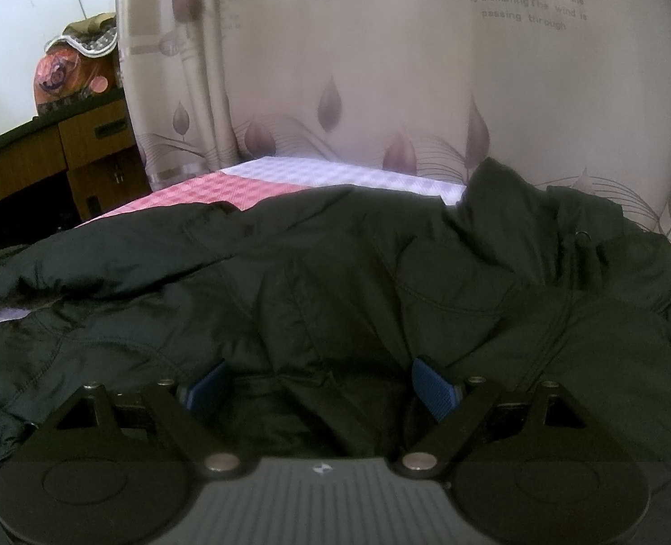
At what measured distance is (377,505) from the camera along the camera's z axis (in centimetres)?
4.4

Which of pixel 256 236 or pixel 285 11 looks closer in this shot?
pixel 256 236

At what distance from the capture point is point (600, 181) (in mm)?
267

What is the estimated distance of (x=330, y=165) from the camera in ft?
1.659

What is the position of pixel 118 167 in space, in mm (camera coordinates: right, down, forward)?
(-611, -304, 779)

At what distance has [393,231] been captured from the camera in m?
0.240

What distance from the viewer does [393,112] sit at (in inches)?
16.77

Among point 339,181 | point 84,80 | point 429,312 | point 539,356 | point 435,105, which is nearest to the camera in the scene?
point 539,356

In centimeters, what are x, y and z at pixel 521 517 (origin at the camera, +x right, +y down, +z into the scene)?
(3.0, 3.8, 3.6)

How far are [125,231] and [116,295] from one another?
0.062m

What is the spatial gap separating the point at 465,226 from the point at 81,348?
27.6cm

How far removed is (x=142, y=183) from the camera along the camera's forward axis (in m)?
0.843

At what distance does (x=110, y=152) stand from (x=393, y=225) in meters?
0.862

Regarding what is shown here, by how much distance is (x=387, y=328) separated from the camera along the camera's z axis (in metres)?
0.171

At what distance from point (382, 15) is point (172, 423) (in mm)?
484

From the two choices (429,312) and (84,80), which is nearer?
(429,312)

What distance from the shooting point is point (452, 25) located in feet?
0.982

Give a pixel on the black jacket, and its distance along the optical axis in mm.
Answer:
(326, 271), 197 mm
